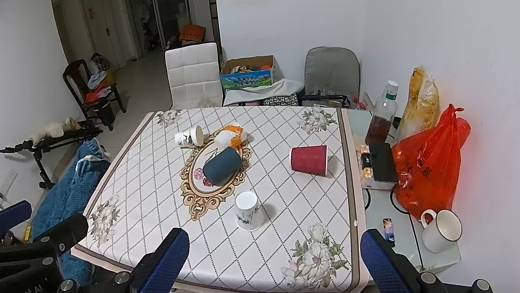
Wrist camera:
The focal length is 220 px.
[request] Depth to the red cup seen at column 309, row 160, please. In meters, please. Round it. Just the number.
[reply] 0.62
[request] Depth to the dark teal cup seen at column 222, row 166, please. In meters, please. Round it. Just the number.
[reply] 0.62
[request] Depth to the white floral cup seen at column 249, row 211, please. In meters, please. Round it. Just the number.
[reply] 0.49
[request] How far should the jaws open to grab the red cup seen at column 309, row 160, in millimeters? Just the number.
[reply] 106
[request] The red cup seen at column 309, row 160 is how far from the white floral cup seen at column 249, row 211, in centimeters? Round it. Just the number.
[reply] 23
